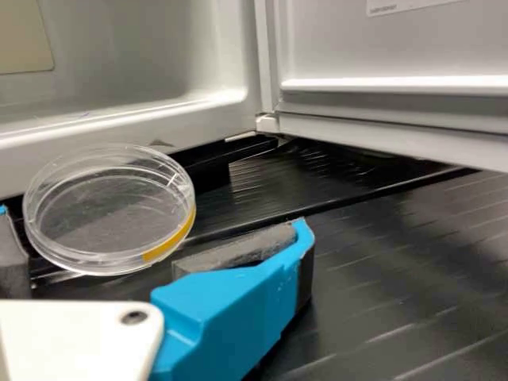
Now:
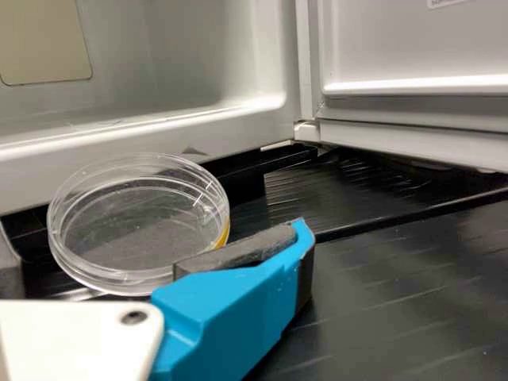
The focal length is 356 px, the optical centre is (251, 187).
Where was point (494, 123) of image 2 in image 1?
[423, 116]
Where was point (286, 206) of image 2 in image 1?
[249, 193]
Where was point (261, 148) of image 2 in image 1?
[225, 139]
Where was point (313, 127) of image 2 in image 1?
[273, 119]
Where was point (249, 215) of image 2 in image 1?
[215, 201]
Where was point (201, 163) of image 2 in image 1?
[169, 154]
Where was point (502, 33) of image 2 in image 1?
[429, 39]
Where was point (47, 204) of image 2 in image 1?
[21, 194]
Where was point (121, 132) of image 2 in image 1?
[91, 125]
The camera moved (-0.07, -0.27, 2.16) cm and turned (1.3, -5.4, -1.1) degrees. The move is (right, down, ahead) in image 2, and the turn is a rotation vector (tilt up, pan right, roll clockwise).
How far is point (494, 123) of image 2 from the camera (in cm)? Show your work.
Same point in image 1: (423, 116)
Lens distortion: small
Without the rotation = (423, 116) rotated by (-1.3, 5.4, 1.1) degrees = (467, 125)
Parallax in x = 467 − 494 = -27 px
Pixels from centre = 467 − 251 = 216 px
Depth = (focal length × move right − pixels from centre × move ahead) / parallax = (356 × (-0.07) − 216 × 2.16) / (-27) = (-24.92 − 466.56) / (-27) = -491.48 / (-27) = 18.2 cm
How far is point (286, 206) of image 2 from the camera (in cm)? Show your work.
Same point in image 1: (249, 193)
Lens distortion: small
Without the rotation = (249, 193) rotated by (-1.3, 5.4, 1.1) degrees = (282, 201)
Parallax in y = 201 − 206 = -5 px, too small to triangulate
Depth ≈ 27.1 cm
